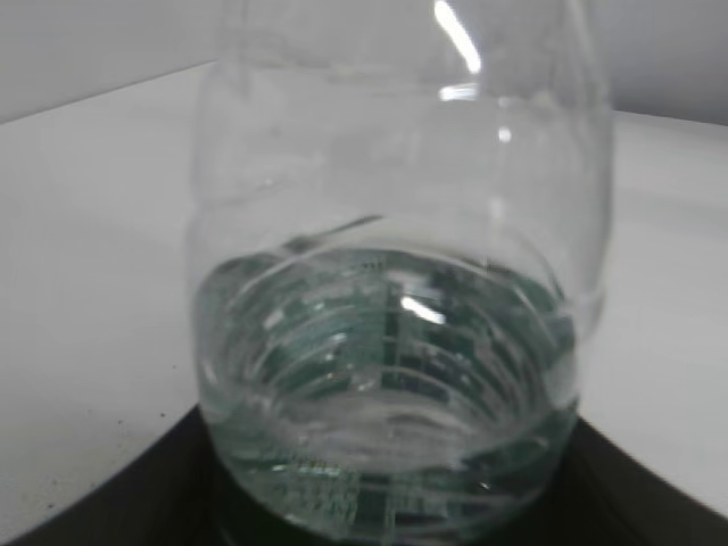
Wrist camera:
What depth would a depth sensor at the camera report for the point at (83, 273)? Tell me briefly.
Depth: 25.7 cm.

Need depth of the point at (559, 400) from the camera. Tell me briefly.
Looks like 21.0 cm.

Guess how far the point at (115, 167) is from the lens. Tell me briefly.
That's 36.0 cm.

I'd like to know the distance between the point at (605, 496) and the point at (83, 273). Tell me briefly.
Roughly 24.3 cm in a straight line.

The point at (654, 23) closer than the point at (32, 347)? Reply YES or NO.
NO.

